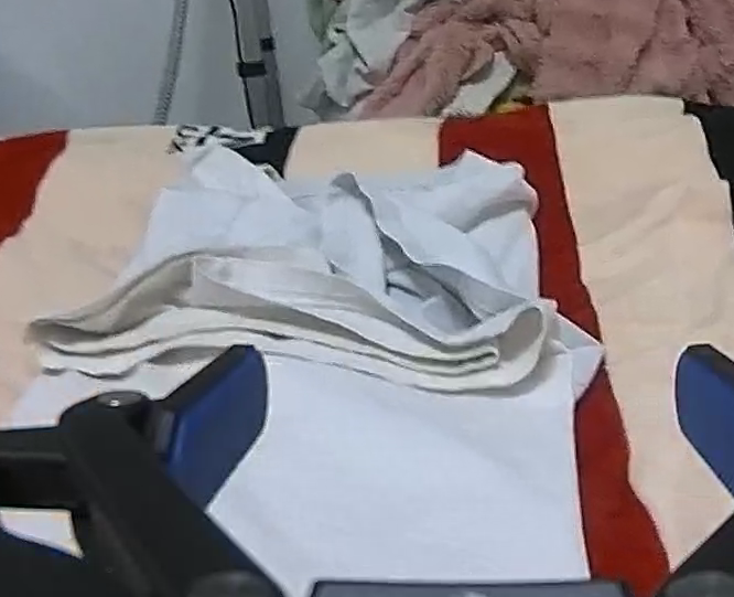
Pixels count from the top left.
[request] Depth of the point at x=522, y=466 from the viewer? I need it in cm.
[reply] 32.0
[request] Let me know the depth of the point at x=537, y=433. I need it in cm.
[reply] 33.7
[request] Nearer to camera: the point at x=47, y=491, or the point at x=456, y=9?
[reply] point at x=47, y=491
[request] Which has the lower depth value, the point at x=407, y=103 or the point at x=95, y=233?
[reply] point at x=95, y=233
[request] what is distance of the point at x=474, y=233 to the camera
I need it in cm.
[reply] 49.6
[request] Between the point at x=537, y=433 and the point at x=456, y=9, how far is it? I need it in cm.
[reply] 98.4
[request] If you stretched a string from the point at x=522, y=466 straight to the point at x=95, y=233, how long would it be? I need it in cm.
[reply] 37.3
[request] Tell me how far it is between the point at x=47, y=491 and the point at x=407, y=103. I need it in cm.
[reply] 116.2
